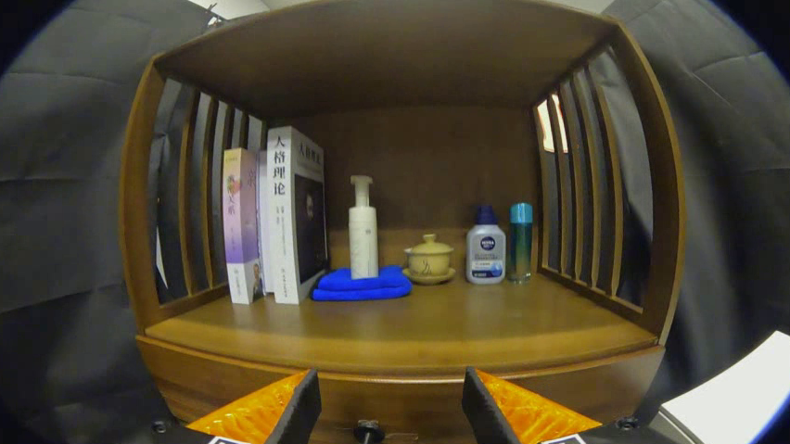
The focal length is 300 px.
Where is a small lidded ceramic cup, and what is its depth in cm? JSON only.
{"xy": [428, 260], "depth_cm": 45.5}
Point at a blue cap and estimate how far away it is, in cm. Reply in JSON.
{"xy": [485, 215], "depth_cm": 44.5}
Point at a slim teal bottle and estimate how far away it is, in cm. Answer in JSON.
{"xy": [520, 241], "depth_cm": 44.1}
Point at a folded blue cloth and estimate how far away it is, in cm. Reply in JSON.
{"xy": [361, 285], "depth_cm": 39.7}
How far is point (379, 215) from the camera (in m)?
0.55
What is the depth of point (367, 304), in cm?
36.9
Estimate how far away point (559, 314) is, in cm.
30.0
